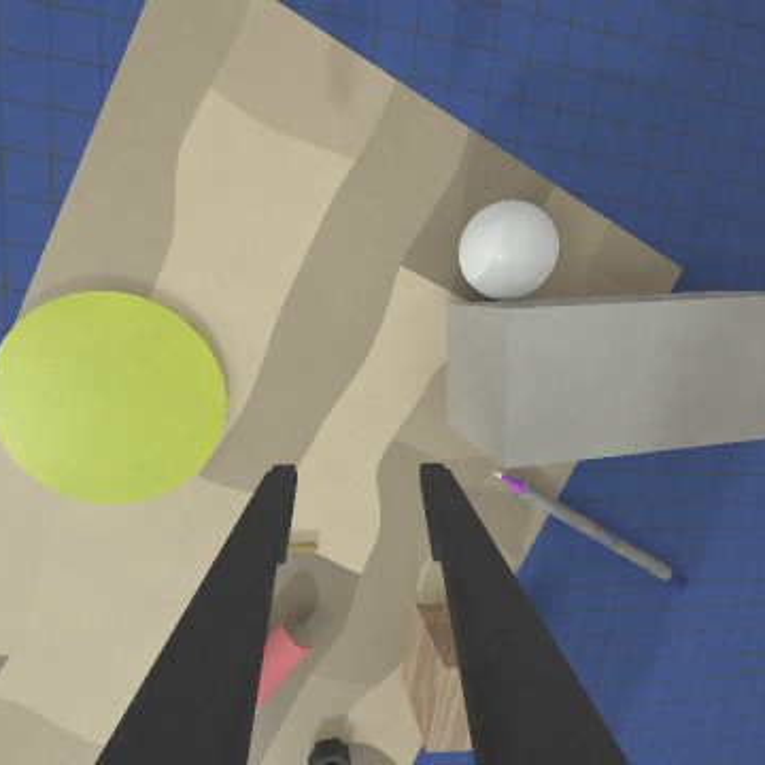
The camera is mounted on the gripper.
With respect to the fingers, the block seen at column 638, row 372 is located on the right.
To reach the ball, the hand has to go right.
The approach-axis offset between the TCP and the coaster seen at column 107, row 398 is 60 mm.
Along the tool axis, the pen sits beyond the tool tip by 64 mm.
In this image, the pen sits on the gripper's right.
